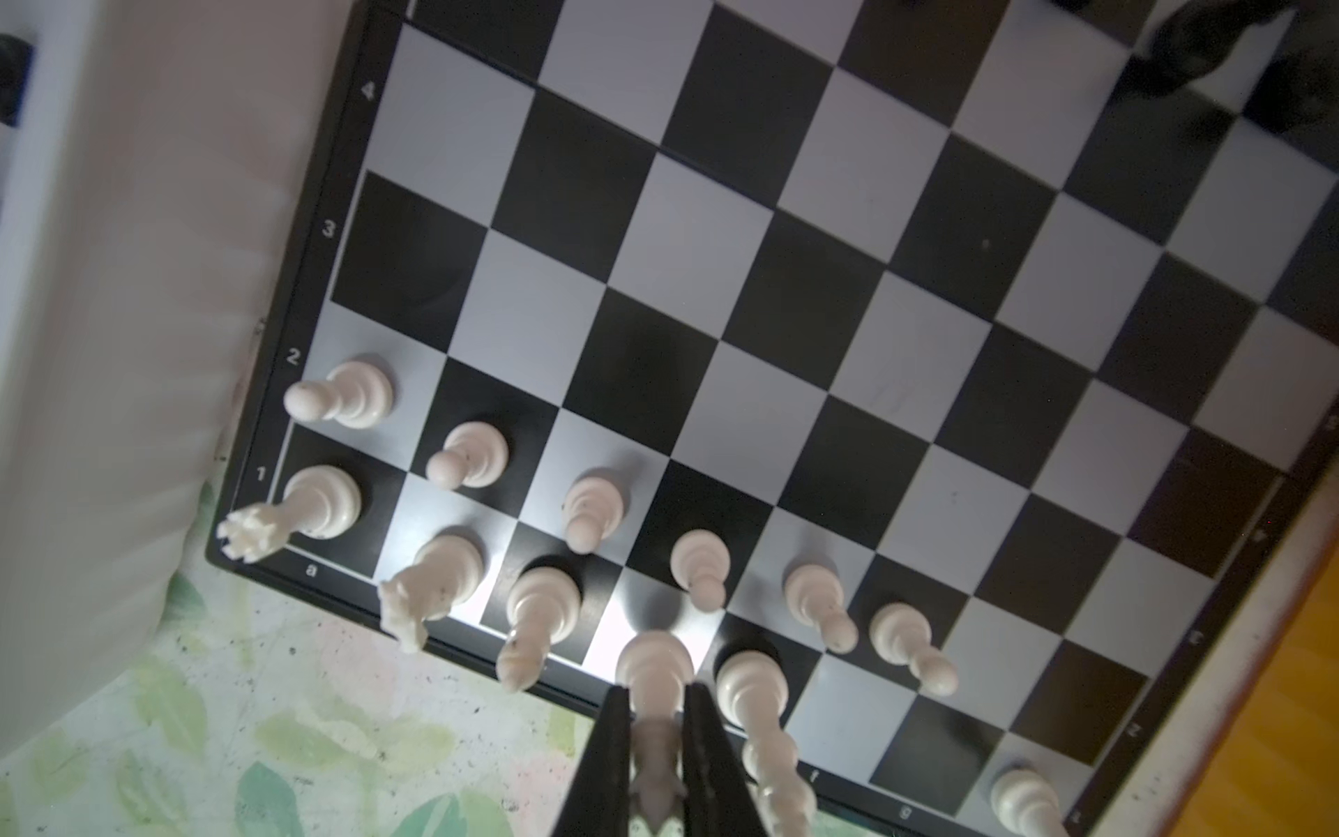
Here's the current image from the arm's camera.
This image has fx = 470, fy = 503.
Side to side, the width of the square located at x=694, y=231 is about 1.3 in.
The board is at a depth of 4.7 in.
